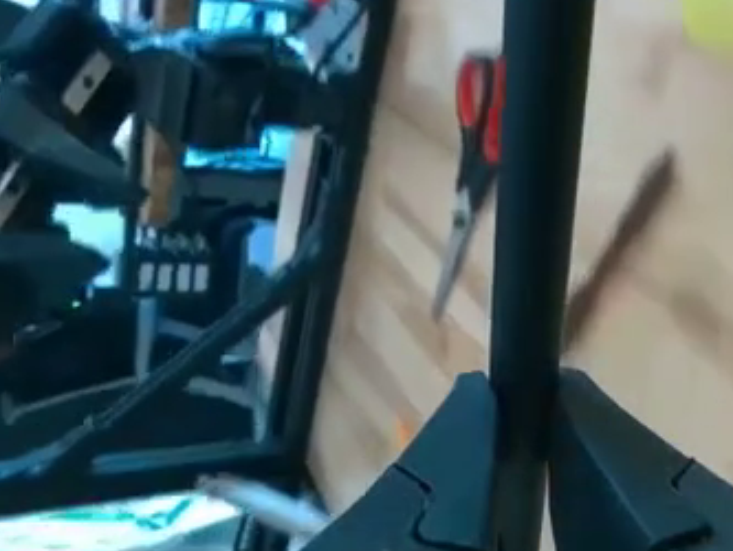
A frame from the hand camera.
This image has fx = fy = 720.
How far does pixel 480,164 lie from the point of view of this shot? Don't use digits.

Forty-four centimetres.

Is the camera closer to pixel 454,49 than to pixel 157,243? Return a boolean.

True

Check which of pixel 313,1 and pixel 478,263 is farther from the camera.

Pixel 313,1.

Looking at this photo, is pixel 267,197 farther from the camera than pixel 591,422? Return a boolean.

True

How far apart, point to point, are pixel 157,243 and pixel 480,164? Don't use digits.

One hundred fifty centimetres.

